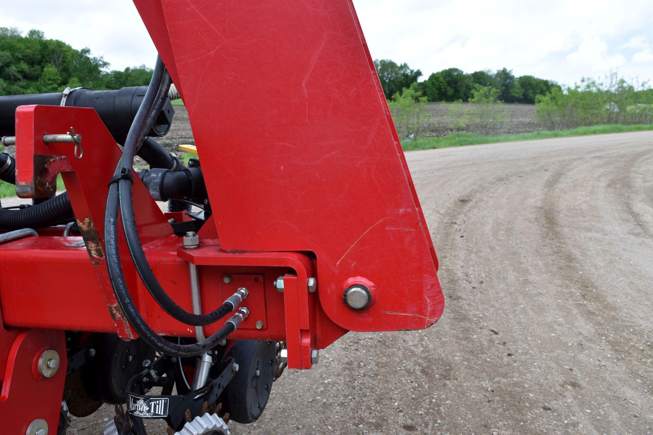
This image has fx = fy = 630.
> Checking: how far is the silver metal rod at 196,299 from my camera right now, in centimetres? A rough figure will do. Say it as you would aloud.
One hundred thirty centimetres
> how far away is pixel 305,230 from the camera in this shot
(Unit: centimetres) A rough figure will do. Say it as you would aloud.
One hundred twenty-five centimetres
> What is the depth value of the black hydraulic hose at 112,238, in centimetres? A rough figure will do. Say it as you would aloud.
One hundred thirteen centimetres
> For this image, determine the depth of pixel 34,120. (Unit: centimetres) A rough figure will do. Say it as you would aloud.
One hundred seven centimetres
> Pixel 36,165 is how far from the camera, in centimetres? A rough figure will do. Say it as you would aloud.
One hundred seven centimetres
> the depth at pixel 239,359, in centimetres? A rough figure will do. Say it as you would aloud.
One hundred sixty-six centimetres
